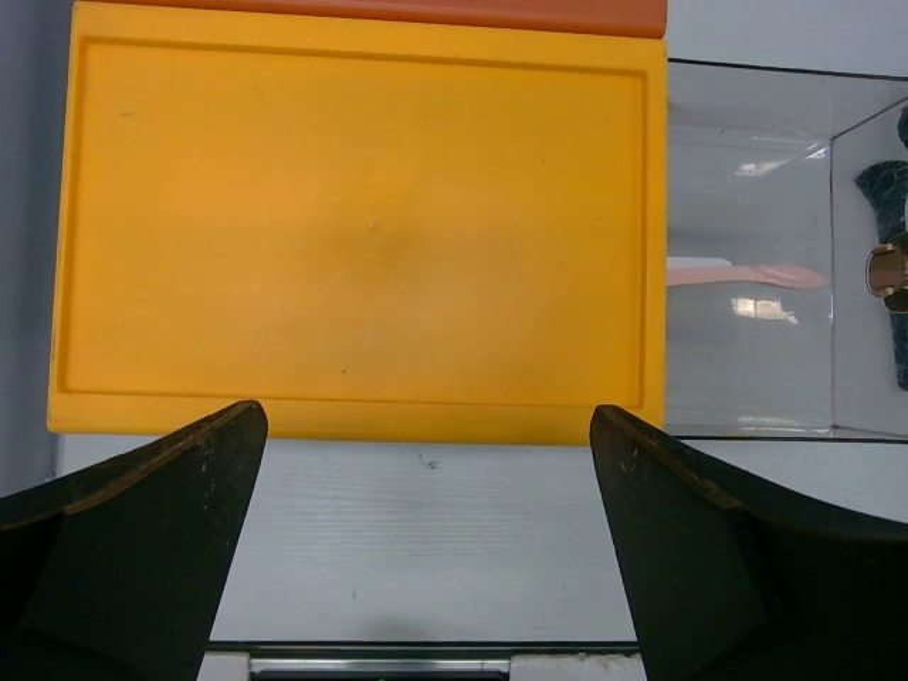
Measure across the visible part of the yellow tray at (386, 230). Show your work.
Real size ≈ 22.8 cm
Edge pixels: (61, 215), (664, 250)
Apparent size = √((664 − 61)² + (250 − 215)²) = 604 px
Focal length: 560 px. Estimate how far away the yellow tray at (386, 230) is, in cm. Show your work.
Depth = focal length × real size / apparent size = 560 × 22.8 / 604 = 21.1 cm
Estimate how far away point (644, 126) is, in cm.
21.8
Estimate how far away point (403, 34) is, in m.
0.214
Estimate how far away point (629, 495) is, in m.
0.120
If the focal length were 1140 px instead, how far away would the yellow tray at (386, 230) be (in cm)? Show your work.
Depth = focal length × real size / apparent size = 1140 × 22.8 / 604 = 43.0 cm
